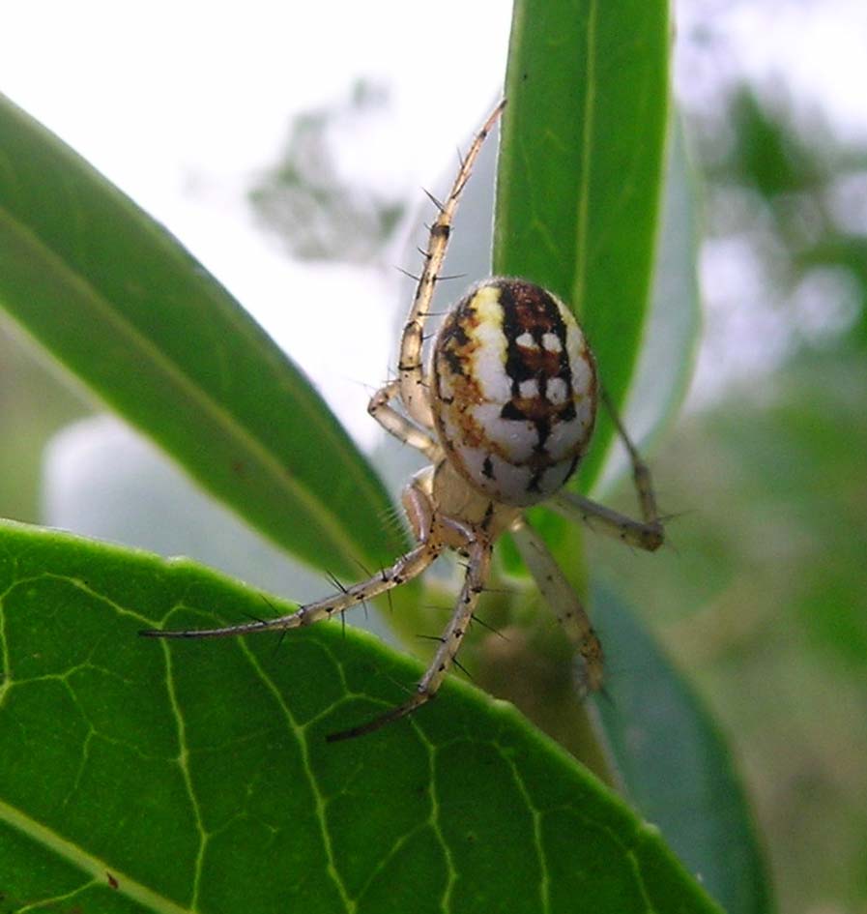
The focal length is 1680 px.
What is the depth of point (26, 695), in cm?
3.2
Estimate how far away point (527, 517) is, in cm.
4.5
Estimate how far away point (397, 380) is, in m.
0.05
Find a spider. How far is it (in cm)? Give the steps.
Pixel: (485, 453)
Opposite edges: (422, 704), (505, 104)
Size in pixels = √((505 − 422)² + (704 − 104)²) = 606 px
Physical size ≈ 1.6 cm
Distance from the camera = focal length × physical size ÷ size in pixels = 1680 × 1.6 ÷ 606 = 4.4 cm
